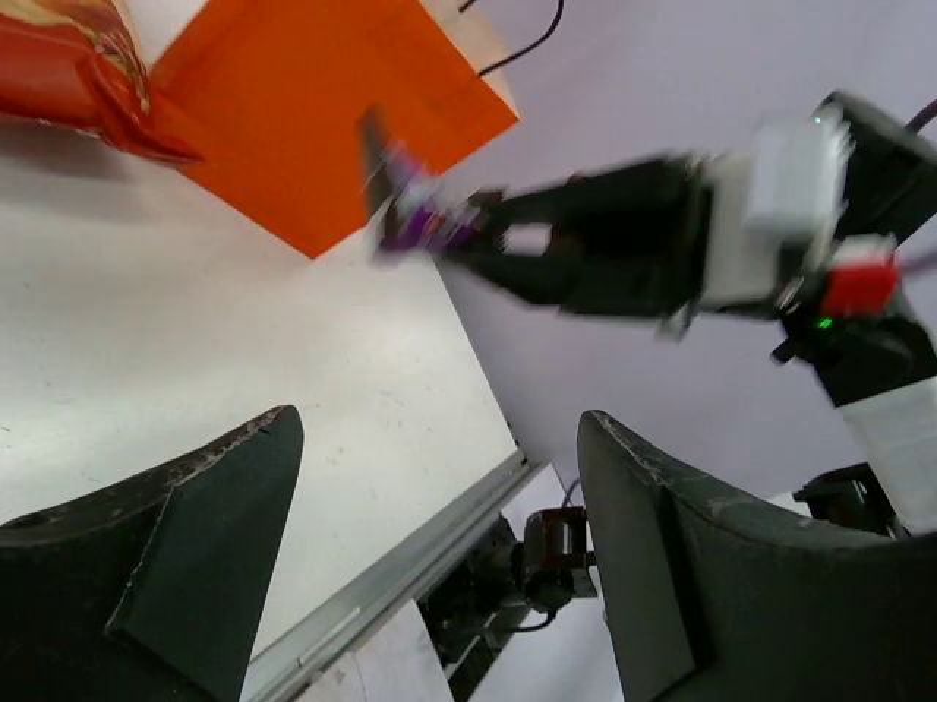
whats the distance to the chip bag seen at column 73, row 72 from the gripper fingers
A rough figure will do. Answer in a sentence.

Right now, the chip bag seen at column 73, row 72 is 35 centimeters from the gripper tips.

